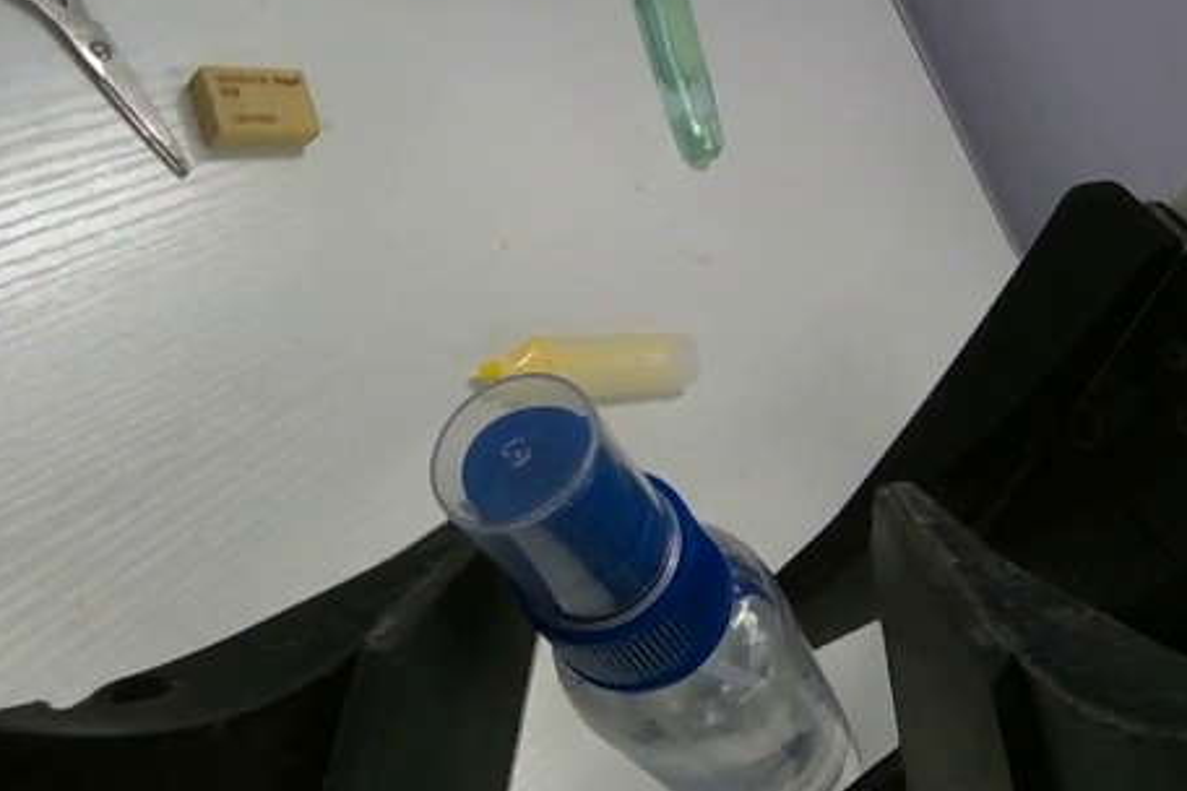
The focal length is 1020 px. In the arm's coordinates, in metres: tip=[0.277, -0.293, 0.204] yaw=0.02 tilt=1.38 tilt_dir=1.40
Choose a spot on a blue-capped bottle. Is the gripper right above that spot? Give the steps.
Blue-capped bottle: at (683, 659)
Going straight down, the gripper lands at: (222, 652)
Offset right in the picture ≈ -0.015 m (as if seen from straight overhead; perspective puts the point's pixel right of the landing spot)
Offset up in the picture ≈ -0.026 m
Picture right, in the arm's axes = (cos(yaw), sin(yaw)) = (cos(0.02), sin(0.02)) = (1.000, 0.020)
Picture up, in the arm's axes = (-sin(yaw), cos(yaw)) = (-0.020, 1.000)
Move = offset right · picture right + offset up · picture up = -0.015 · (1.000, 0.020) + (-0.026) · (-0.020, 1.000) = (-0.014, -0.026) m
New position = tip + move = (0.277, -0.293) + (-0.014, -0.026) = (0.263, -0.319) m
Distance to move = √((-0.014)² + (-0.026)²) = 0.030 m
Lined up (within 0.02 m)? 0.030 ≥ 0.02, so no
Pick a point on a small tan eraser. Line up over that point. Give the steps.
Small tan eraser: at (251, 107)
Going straight down, the gripper lands at: (222, 652)
Offset right in the picture ≈ -0.029 m (as if seen from straight overhead; perspective puts the point's pixel right of the landing spot)
Offset up in the picture ≈ 0.157 m
Picture right, in the arm's axes = (cos(yaw), sin(yaw)) = (cos(0.02), sin(0.02)) = (1.000, 0.020)
Picture up, in the arm's axes = (-sin(yaw), cos(yaw)) = (-0.020, 1.000)
Move = offset right · picture right + offset up · picture up = -0.029 · (1.000, 0.020) + 0.157 · (-0.020, 1.000) = (-0.032, 0.156) m
New position = tip + move = (0.277, -0.293) + (-0.032, 0.156) = (0.245, -0.137) m
Distance to move = √((-0.032)² + 0.156²) = 0.159 m
Lined up to begin with (within 0.02 m)? 0.159 ≥ 0.02, so no
